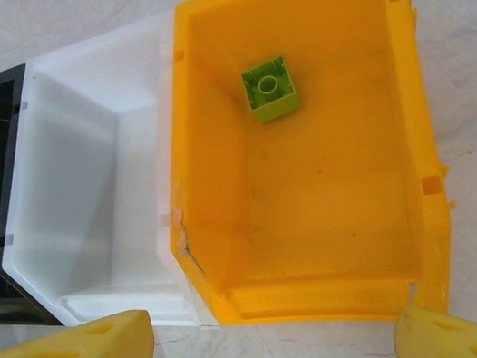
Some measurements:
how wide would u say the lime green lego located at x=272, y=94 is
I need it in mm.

31 mm.

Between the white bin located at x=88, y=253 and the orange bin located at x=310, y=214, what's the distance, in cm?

16.4 cm.

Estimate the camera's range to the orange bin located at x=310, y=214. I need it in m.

0.227 m.

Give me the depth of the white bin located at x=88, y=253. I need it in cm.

25.9 cm.

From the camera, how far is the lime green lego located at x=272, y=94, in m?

0.233 m.

